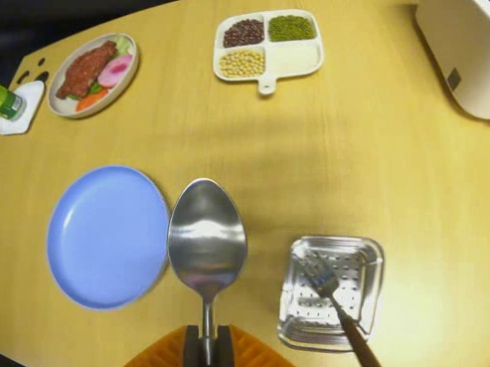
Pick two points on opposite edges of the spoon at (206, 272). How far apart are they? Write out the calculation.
Physical size ≈ 2.9 cm
Edge pixels: (182, 281), (244, 260)
Size in the image = √((244 − 182)² + (281 − 260)²) = 65 px
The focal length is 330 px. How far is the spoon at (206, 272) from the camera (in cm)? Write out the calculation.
Depth = focal length × physical size / size in the image = 330 × 2.9 / 65 = 14.7 cm
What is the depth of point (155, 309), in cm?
36.8
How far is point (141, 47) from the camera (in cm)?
53.4
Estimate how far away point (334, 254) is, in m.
0.296
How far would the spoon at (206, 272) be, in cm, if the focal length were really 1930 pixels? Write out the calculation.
Depth = focal length × physical size / size in the image = 1930 × 2.9 / 65 = 86.1 cm
